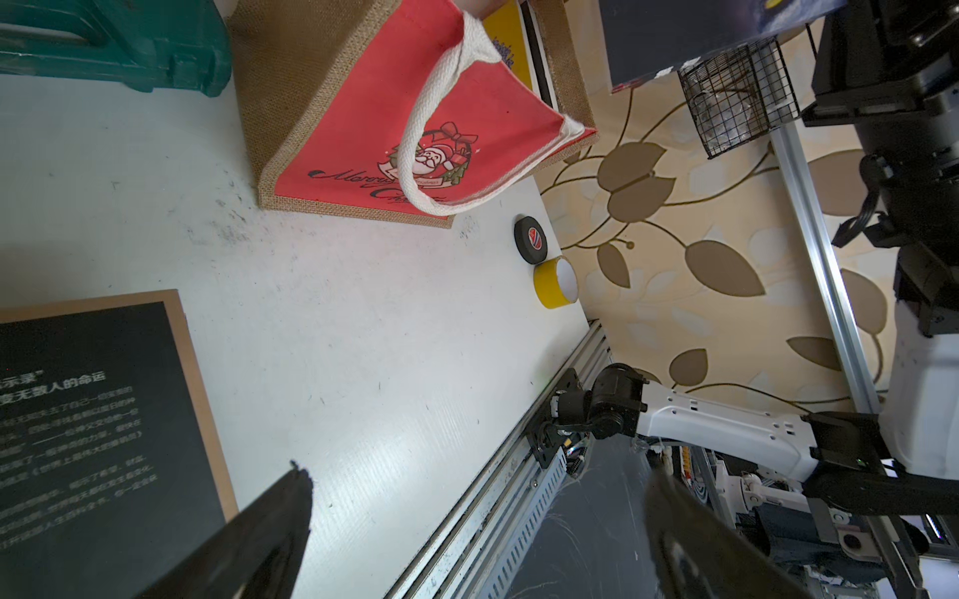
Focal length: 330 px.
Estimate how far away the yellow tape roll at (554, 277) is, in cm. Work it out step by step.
Actual span ≈ 8.5 cm
Edges: (548, 260), (563, 305)
Apparent span = √((563 − 548)² + (305 − 260)²) = 47 px
Distance from the camera = focal length × actual span ÷ apparent span = 330 × 8.5 ÷ 47 = 59.7 cm
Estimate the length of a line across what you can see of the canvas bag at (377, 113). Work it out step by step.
Actual span ≈ 34.2 cm
Edges: (240, 113), (588, 113)
Apparent span = 588 − 240 = 348 px
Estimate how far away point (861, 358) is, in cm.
55.8
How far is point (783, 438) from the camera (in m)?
0.402
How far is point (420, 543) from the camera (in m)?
0.351
